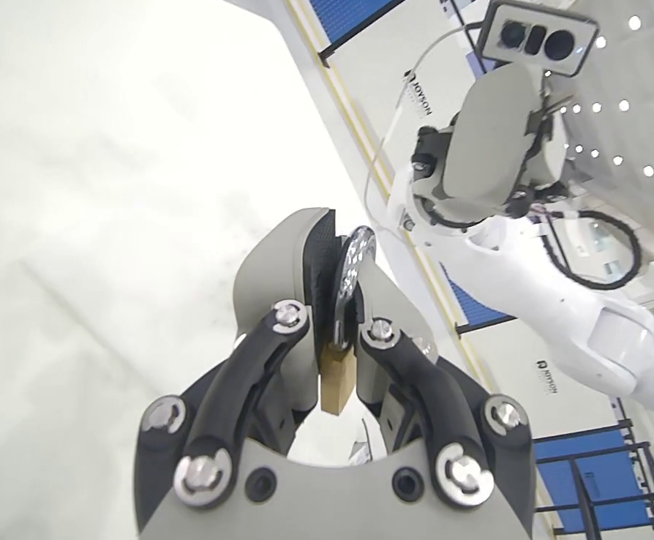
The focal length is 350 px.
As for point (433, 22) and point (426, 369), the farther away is point (433, 22).
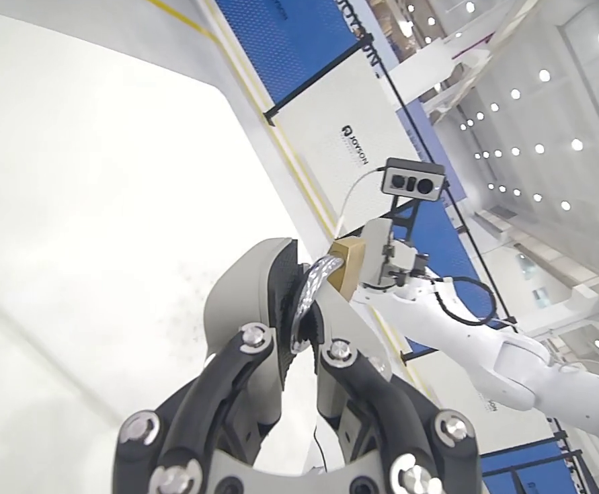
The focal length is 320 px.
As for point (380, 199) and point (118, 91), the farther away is point (380, 199).
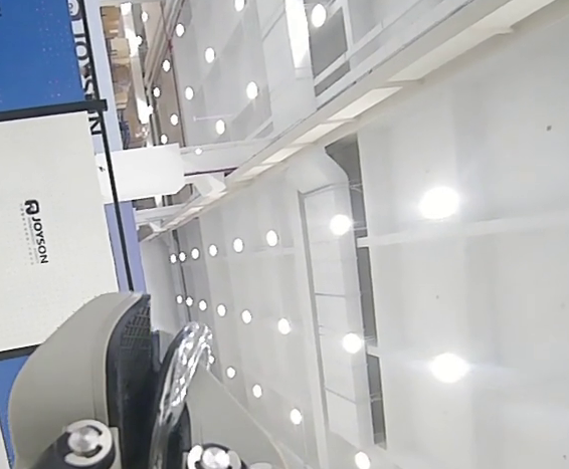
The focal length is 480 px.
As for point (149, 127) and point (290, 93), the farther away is point (149, 127).
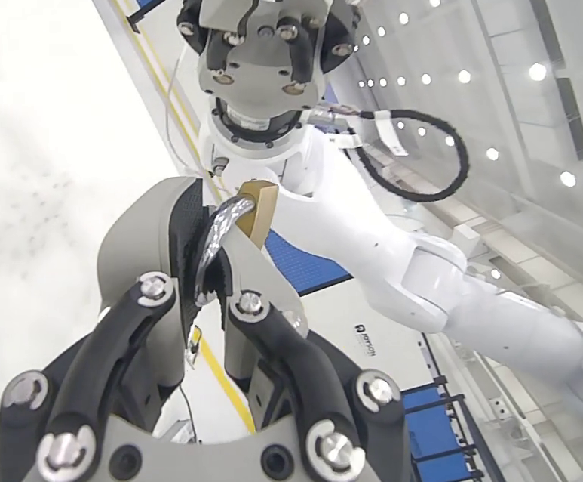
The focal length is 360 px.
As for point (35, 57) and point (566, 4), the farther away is point (566, 4).
